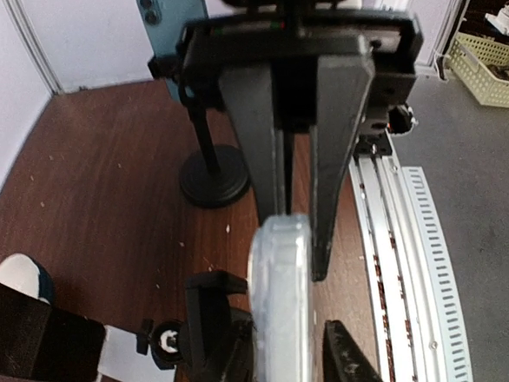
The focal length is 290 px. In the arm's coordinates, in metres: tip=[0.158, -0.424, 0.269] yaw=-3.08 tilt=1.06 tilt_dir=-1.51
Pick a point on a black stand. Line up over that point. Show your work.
Black stand: pixel (214, 181)
Spot straight below the gripper: (287, 334)
Gap right in the image ≈ -0.107 m
Gap up in the image ≈ 0.235 m
Image right, in the arm's axes = (cos(yaw), sin(yaw)) = (cos(-3.08), sin(-3.08)) = (-0.998, -0.062)
Image up, in the arm's axes = (-sin(yaw), cos(yaw)) = (0.062, -0.998)
Move = gap right · image right + gap up · image up = -0.107 · (-0.998, -0.062) + 0.235 · (0.062, -0.998) = (0.121, -0.228) m
Goal = tip + move = (0.158, -0.424) + (0.121, -0.228) = (0.279, -0.652) m
Distance to move = √(0.121² + (-0.228)²) = 0.258 m
Lined up before the move (within 0.02 m)? 0.258 ≥ 0.02, so no
